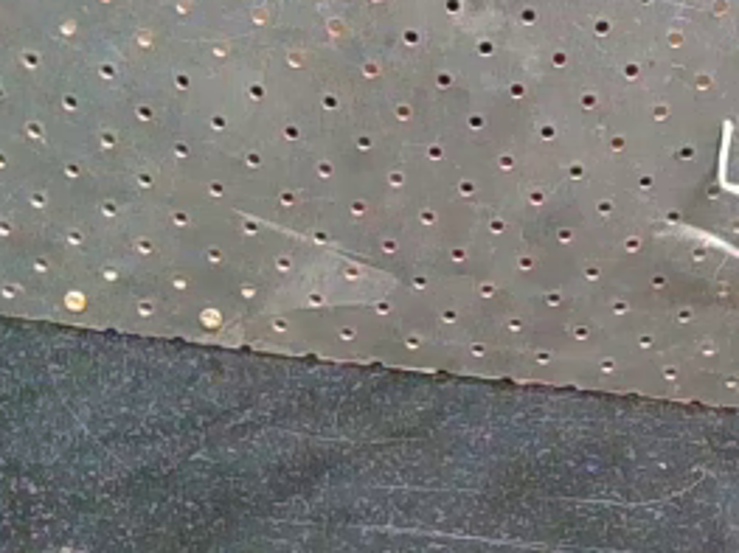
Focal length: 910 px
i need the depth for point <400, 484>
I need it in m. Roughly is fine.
0.32 meters.
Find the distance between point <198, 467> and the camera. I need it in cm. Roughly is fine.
33 centimeters.
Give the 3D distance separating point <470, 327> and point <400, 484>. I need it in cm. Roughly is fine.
7 centimeters.
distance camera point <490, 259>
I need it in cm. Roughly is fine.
35 centimeters.
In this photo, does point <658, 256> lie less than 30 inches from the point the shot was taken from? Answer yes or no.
Yes.
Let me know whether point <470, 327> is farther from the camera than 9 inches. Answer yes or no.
Yes.
